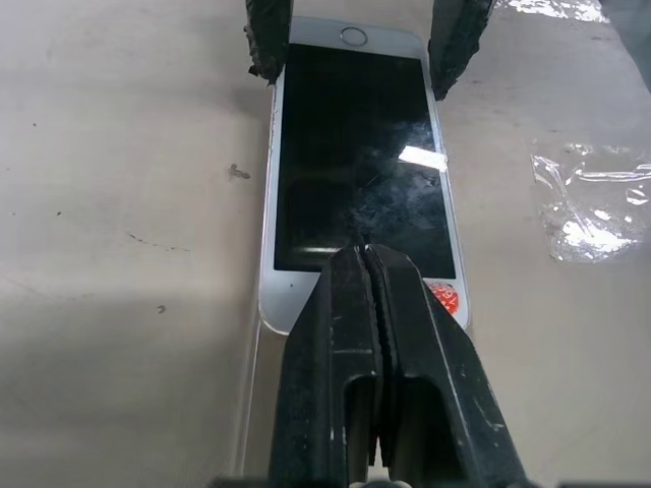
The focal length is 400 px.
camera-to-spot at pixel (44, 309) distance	0.102 m
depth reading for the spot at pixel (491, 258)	0.128 m
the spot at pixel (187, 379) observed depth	0.099 m
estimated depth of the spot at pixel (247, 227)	0.118 m
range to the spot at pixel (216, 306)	0.107 m
